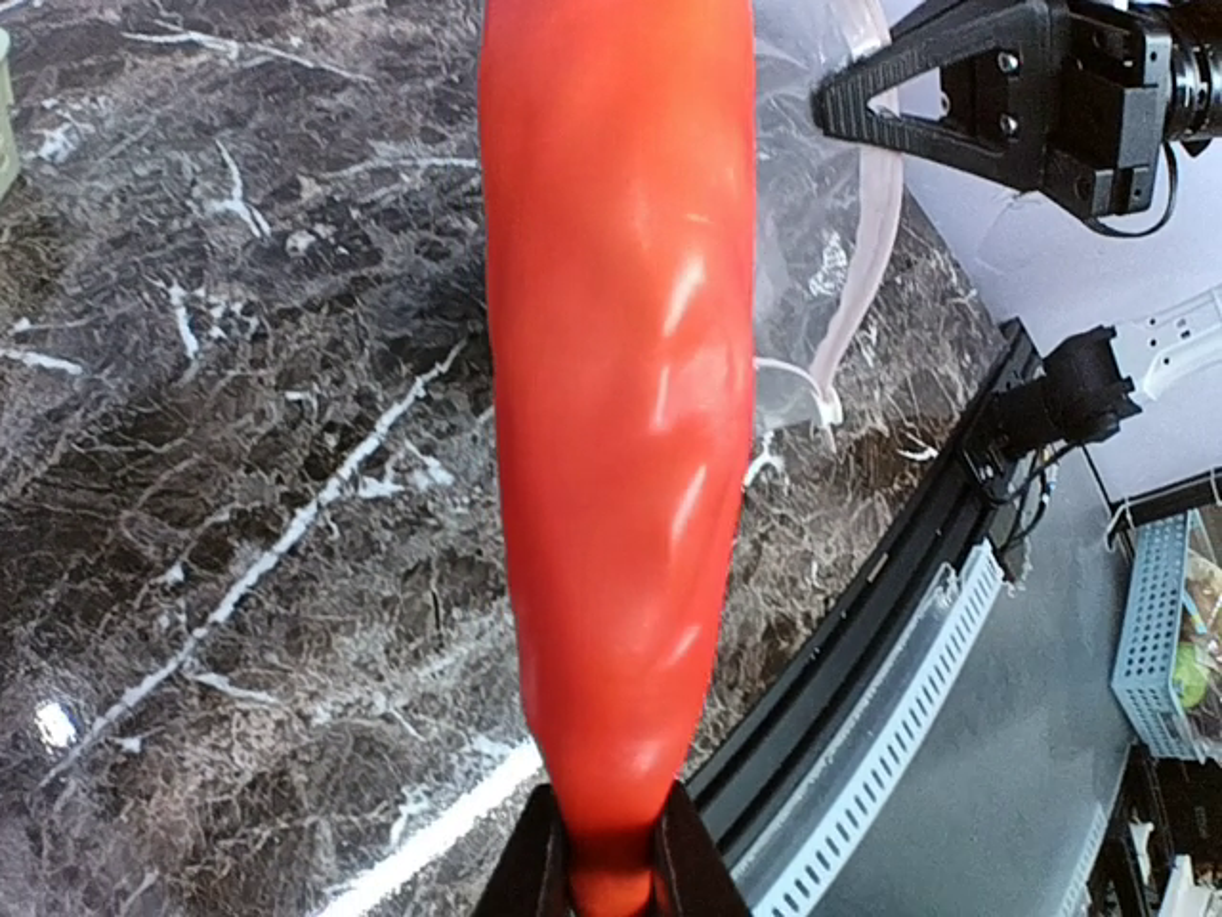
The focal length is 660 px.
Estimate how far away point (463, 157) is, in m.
0.35
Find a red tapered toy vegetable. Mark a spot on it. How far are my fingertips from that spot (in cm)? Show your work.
Where the fingertips would meet: at (610, 808), depth ≈ 9.2 cm
Red tapered toy vegetable: at (617, 104), depth ≈ 6.8 cm
Ahead = object depth − fingertip depth = 6.8 − 9.2 = -2.4 cm
Right of the fingertips ≈ 0.0 cm
Down from the fingertips ≈ -9.5 cm
Total distance = √(ahead² + right² + down²) = √((-2.4)² + 0.0² + (-9.5)²) = 9.8 cm
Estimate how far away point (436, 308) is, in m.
0.31
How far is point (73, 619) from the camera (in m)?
0.20
